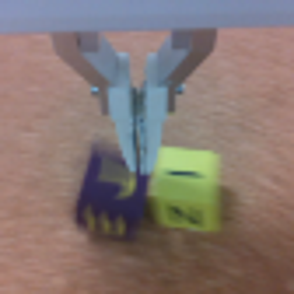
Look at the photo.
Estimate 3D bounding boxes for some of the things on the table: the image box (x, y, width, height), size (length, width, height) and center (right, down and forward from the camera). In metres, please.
1. yellow cube: [147, 147, 73, 84], [0.051, 0.040, 0.039], [0.024, 0.020, 0.223] m

